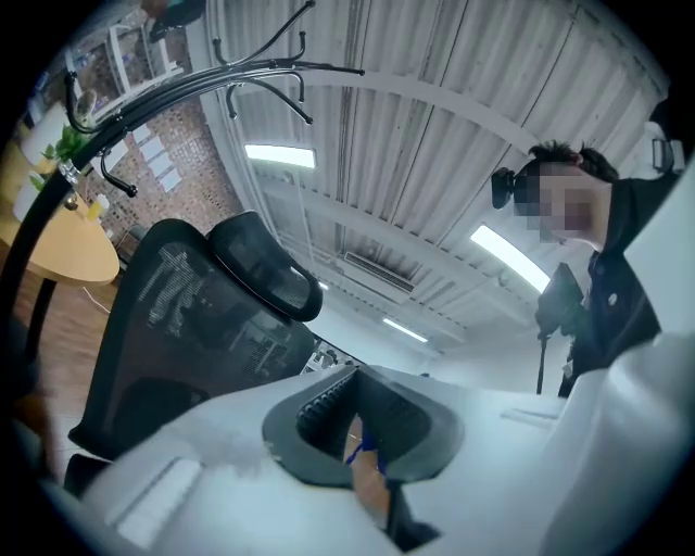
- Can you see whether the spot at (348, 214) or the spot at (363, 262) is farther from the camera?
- Looks like the spot at (363, 262).
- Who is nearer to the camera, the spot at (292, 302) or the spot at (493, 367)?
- The spot at (292, 302), by the look of it.
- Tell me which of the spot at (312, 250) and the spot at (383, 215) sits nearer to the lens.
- the spot at (383, 215)
